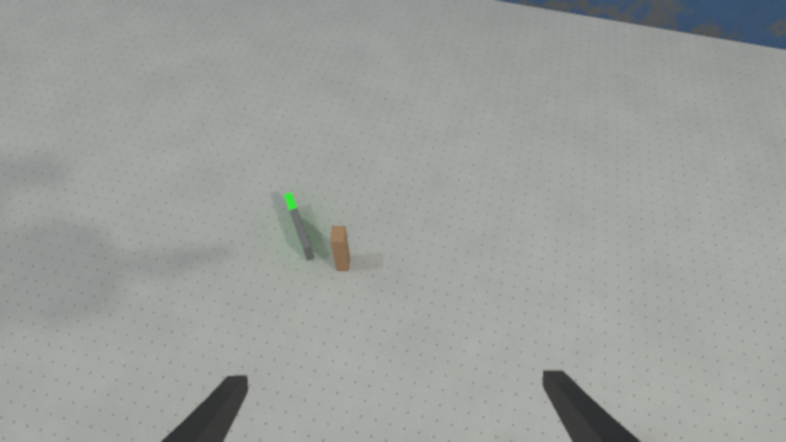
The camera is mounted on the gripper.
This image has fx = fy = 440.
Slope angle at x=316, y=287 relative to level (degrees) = 0
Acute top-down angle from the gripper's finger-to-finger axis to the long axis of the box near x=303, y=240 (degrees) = 68
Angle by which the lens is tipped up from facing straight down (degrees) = 30
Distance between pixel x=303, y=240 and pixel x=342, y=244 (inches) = 2
